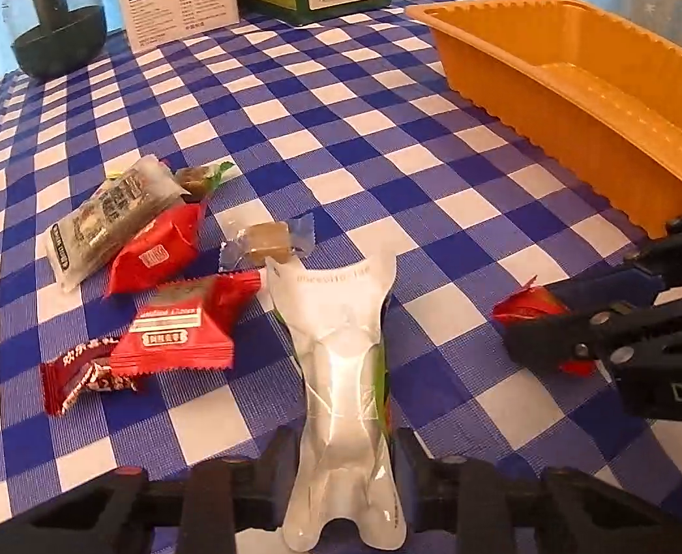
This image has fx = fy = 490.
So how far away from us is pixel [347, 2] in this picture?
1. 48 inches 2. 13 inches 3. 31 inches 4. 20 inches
4

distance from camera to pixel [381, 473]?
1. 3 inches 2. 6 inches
2

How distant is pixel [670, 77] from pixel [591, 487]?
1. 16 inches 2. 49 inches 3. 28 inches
1

